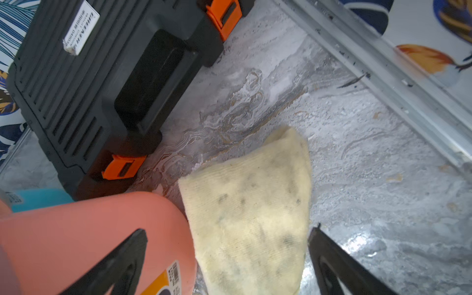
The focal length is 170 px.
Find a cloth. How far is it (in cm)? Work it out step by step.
Position in the image: (246, 197)
Endpoints: (192, 234), (308, 206)
Size in pixels = sqrt((308 - 192)^2 + (234 - 206)^2) = 119 px
True size: about 11.7 cm
Depth = focal length * true size / size in pixels = 170 * 11.7 / 119 = 16.7 cm
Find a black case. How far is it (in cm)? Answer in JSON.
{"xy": [95, 100], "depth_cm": 19.4}
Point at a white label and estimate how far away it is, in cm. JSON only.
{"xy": [86, 20], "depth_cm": 19.7}
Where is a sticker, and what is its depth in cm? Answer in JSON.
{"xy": [166, 285], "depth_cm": 15.1}
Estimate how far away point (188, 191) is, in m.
0.156
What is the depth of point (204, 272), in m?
0.156
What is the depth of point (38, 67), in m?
0.223
